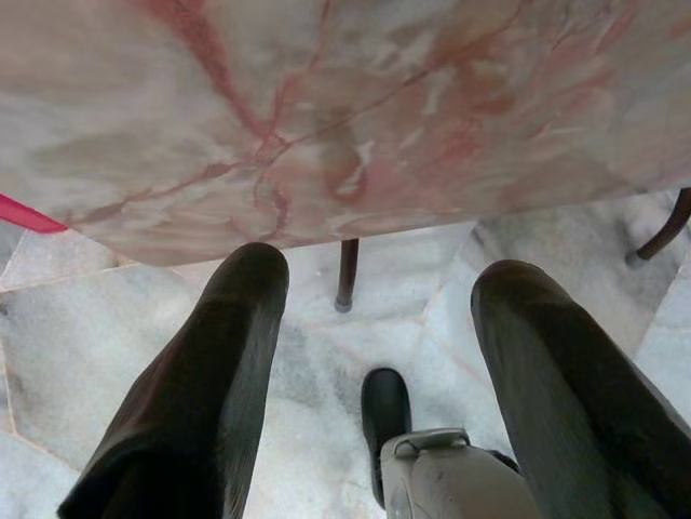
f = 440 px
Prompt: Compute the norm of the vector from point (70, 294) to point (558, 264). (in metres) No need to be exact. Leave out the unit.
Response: 0.78

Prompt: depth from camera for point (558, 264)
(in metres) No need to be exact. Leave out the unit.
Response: 0.71

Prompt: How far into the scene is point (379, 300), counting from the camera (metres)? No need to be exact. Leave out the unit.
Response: 0.68

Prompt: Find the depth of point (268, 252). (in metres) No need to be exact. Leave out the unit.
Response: 0.16

